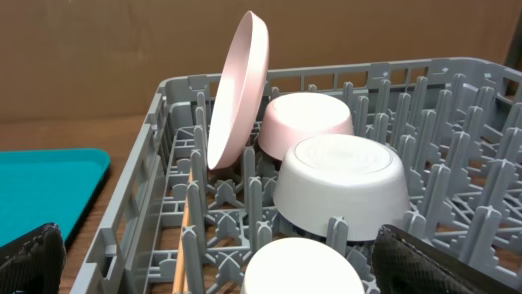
Is the bowl located at x=341, y=178 leftward or rightward of the gripper? Tell me briefly. Right, judging by the image.
If the end effector travels 200 mm straight along where it's pointed, does it stop short of the bowl located at x=341, y=178? no
